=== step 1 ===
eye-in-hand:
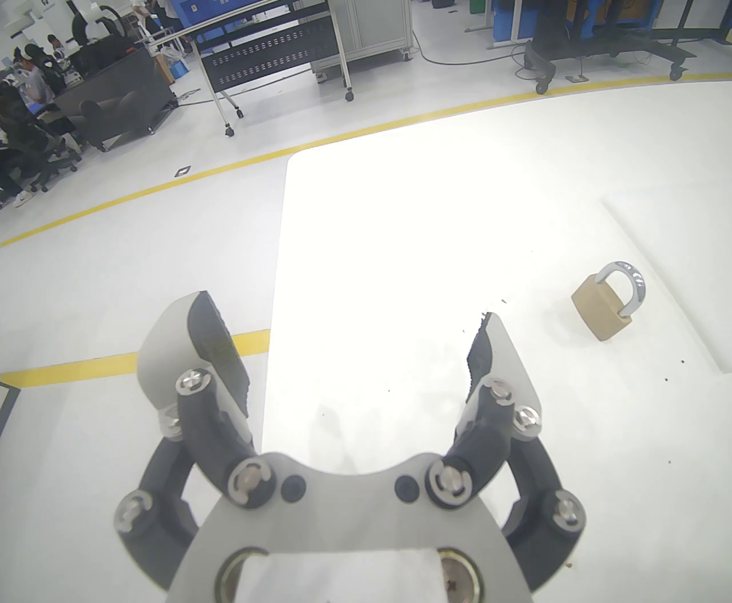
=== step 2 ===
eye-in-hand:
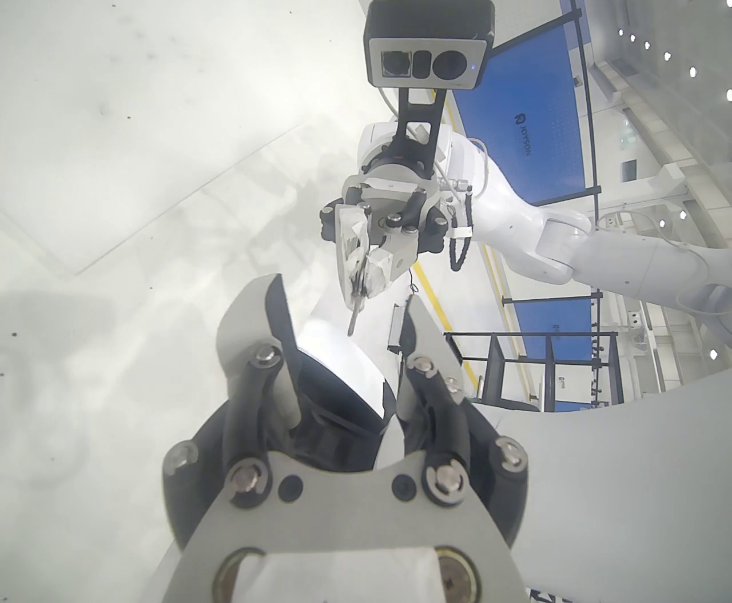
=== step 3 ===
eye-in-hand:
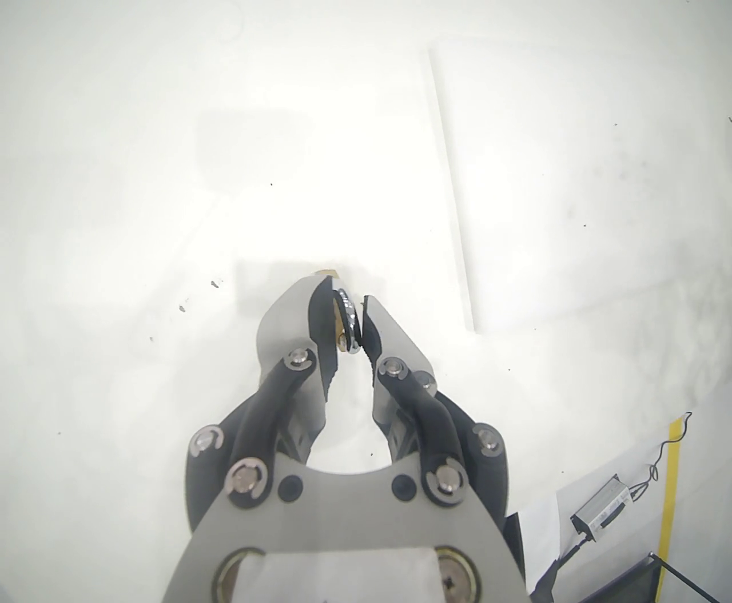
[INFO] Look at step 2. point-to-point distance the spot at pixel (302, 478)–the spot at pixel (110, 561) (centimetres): 24.3
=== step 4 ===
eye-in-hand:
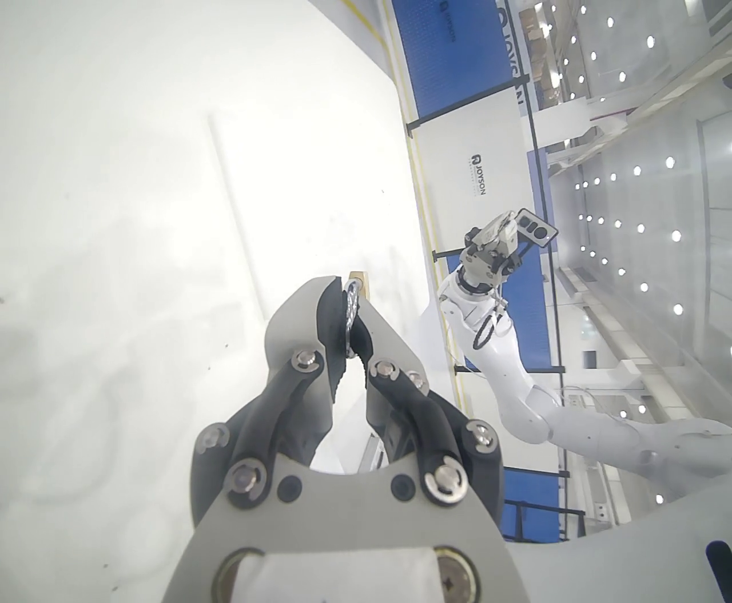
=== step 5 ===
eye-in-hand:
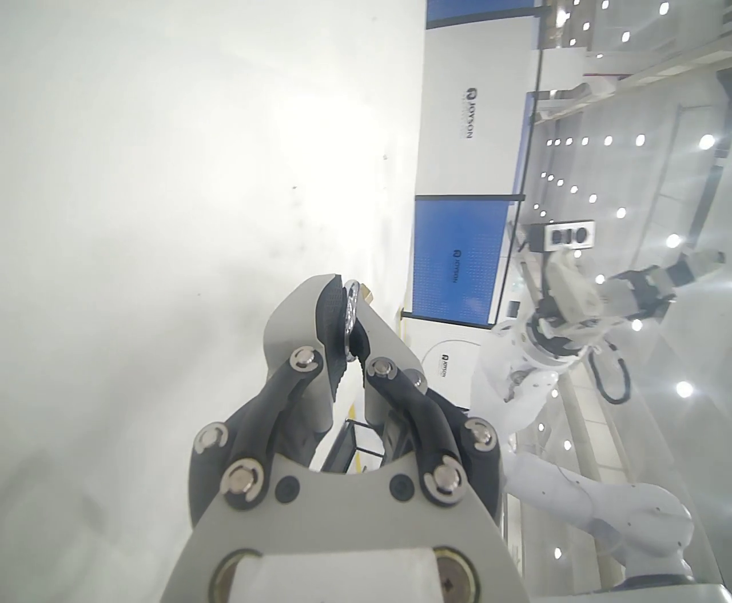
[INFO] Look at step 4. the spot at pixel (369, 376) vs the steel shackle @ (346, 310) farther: steel shackle @ (346, 310)
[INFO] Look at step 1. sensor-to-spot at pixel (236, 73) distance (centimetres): 194.9
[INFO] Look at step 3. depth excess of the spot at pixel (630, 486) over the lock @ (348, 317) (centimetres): 97.9
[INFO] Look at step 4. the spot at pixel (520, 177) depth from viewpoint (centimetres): 238.6
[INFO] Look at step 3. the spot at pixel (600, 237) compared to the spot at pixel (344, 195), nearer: spot at pixel (344, 195)
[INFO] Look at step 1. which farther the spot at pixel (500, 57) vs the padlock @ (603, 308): spot at pixel (500, 57)
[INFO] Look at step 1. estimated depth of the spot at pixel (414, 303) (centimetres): 26.5
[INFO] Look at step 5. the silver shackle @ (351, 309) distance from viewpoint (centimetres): 11.9
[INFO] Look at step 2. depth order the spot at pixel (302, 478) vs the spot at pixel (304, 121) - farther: spot at pixel (304, 121)
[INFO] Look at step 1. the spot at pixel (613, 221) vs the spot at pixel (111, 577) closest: spot at pixel (613, 221)
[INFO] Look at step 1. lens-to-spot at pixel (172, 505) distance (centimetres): 6.8
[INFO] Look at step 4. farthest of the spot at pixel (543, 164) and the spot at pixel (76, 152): spot at pixel (543, 164)
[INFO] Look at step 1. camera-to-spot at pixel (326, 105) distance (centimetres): 227.0
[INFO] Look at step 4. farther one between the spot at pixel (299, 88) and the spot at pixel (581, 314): spot at pixel (581, 314)
